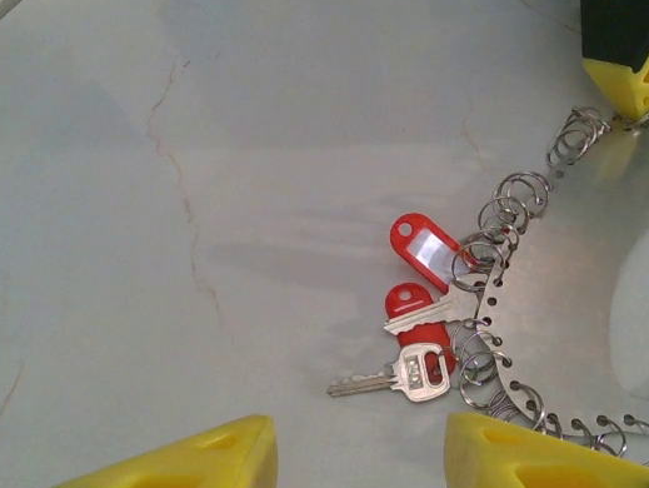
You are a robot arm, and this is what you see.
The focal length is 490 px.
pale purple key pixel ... Not in the image.
can see the silver key ... Yes.
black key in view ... No.
pixel of the red tag ... (424, 243)
the spot at pixel (154, 252) vs the spot at pixel (169, 135) farther ... The spot at pixel (169, 135).
the spot at pixel (71, 383) z-depth ... 25.1 centimeters.
